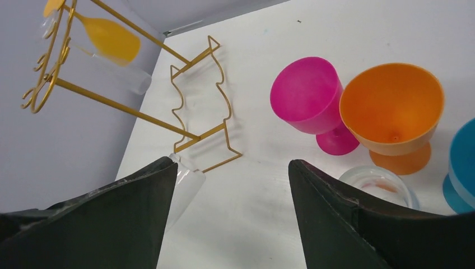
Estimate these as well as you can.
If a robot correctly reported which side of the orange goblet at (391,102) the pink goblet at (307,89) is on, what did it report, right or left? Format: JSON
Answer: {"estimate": "left"}
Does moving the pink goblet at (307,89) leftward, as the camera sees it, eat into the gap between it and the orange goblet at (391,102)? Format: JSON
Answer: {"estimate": "no"}
